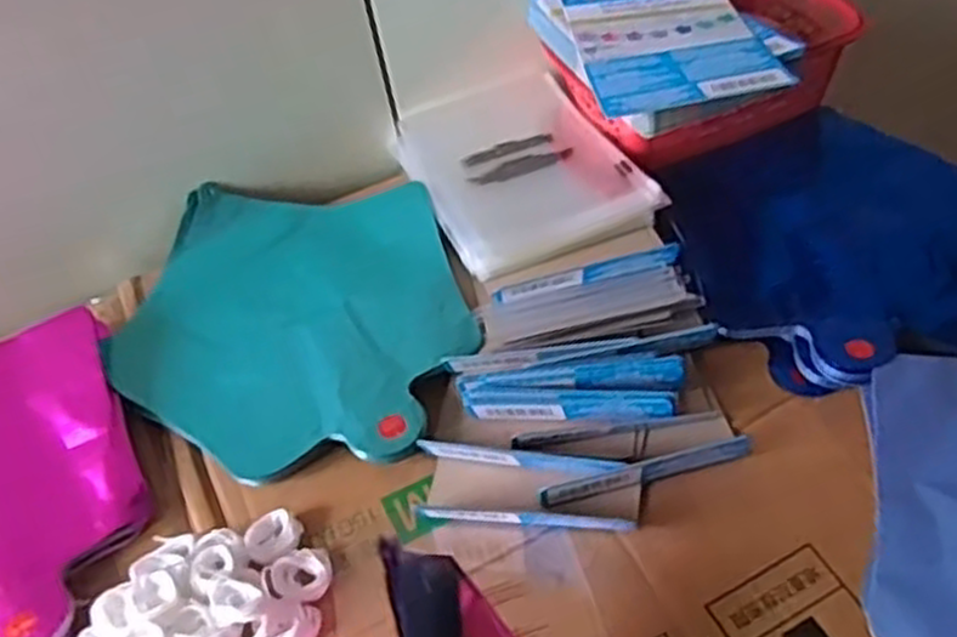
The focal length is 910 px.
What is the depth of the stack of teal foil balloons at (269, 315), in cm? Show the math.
Edge pixels: (102, 343), (482, 343)
True size ≈ 23.9 cm
Apparent size = 482 − 102 = 380 px
Depth = focal length × true size ÷ apparent size = 910 × 23.9 ÷ 380 = 57.2 cm
